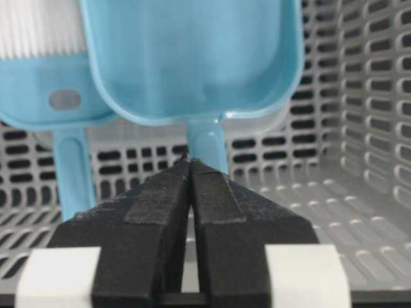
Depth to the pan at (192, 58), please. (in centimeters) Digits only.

29.1

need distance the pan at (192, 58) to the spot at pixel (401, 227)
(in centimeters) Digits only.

18.4

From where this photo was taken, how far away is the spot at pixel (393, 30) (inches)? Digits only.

11.0

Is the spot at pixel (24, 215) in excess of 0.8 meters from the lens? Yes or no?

no

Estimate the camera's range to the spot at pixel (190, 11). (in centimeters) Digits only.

28.5

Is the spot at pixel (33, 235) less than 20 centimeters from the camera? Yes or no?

no

